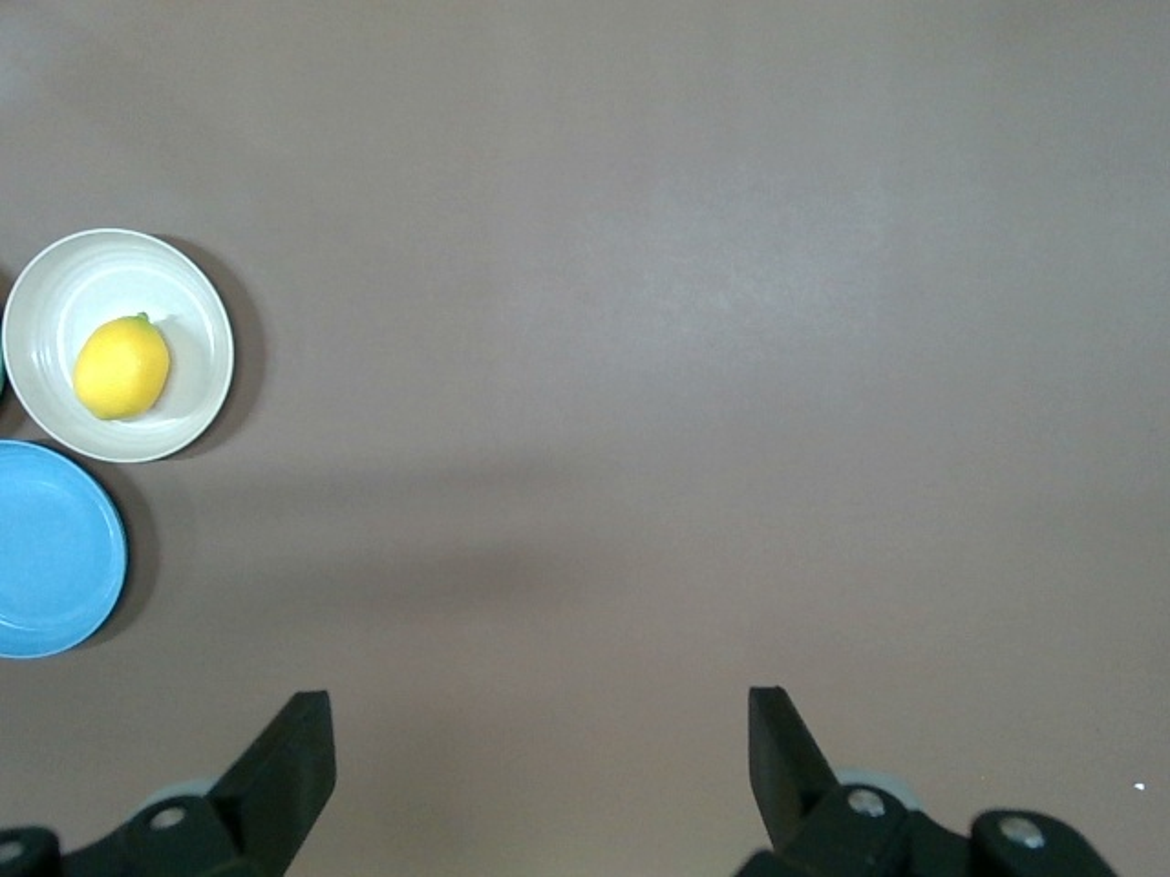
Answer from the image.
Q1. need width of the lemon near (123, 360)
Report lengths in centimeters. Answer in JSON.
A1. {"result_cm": 8.0}

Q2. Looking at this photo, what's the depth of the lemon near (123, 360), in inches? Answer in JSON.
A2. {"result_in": 22.2}

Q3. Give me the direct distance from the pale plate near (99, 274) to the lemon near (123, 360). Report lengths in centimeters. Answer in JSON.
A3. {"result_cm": 9.7}

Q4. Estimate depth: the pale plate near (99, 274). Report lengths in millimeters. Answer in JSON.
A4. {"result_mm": 599}

